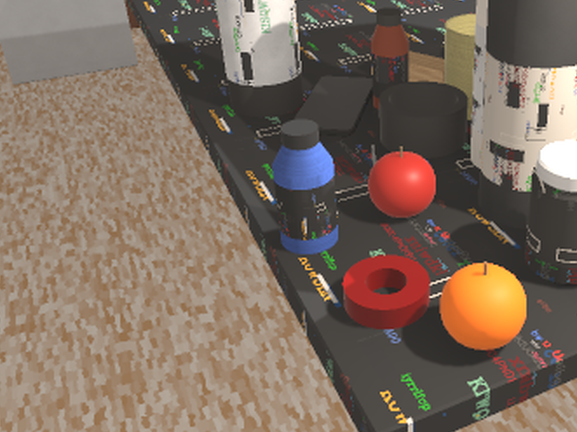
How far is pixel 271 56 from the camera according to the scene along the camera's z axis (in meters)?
0.814

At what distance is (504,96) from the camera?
0.556m

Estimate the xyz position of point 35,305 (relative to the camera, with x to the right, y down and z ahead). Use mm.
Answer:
(-566, 203, 1806)

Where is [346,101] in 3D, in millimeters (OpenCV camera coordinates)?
(70, -138, 853)

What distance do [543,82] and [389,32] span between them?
11.56 inches

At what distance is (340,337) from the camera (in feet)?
1.724

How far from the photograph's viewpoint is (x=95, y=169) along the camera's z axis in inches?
92.38

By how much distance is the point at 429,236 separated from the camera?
0.618m

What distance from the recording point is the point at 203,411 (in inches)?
57.50

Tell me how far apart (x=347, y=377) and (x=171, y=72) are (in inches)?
24.58

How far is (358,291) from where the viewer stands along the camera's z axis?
1.759ft

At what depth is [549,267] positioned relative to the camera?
53.2 cm

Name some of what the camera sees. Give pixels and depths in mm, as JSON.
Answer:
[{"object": "jar", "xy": [570, 211], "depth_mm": 496}]
